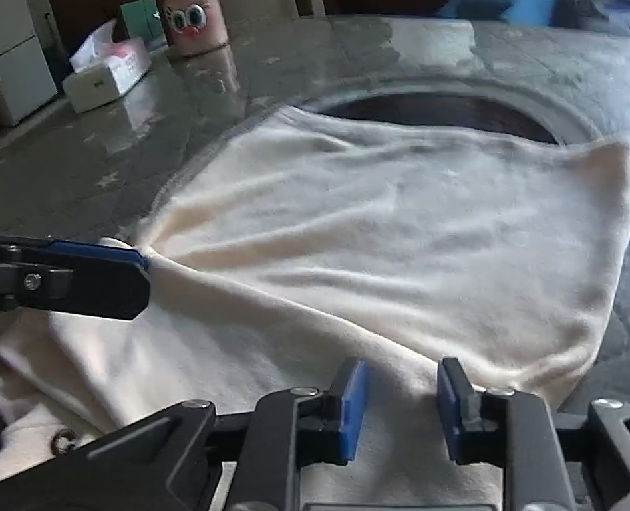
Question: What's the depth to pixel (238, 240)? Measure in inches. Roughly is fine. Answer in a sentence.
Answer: Looking through the camera, pixel (238, 240) is about 11 inches away.

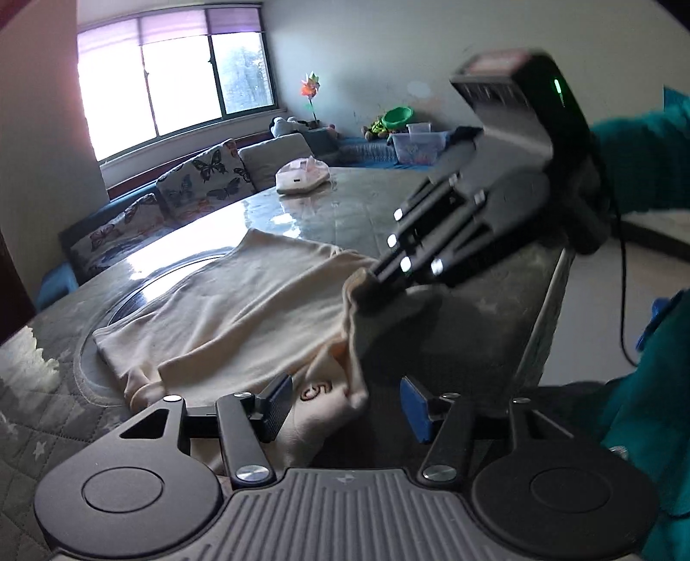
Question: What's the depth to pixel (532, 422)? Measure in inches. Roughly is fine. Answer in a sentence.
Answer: Looking through the camera, pixel (532, 422) is about 3 inches away.

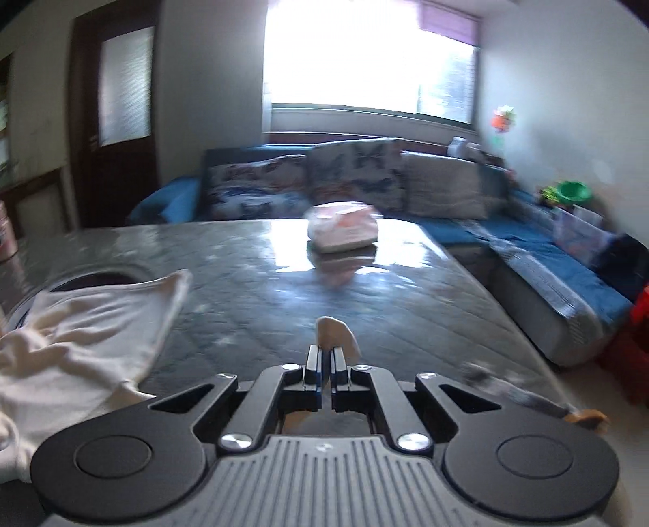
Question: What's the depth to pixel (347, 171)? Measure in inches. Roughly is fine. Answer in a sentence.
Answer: Looking through the camera, pixel (347, 171) is about 71 inches away.

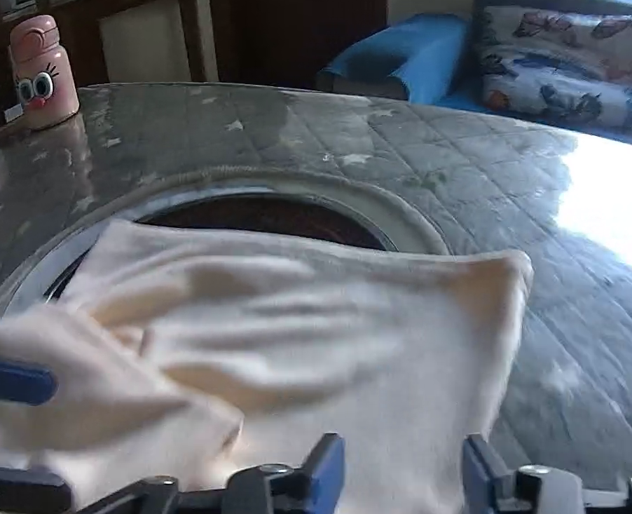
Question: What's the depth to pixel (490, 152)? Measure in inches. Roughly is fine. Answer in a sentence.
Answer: Looking through the camera, pixel (490, 152) is about 17 inches away.

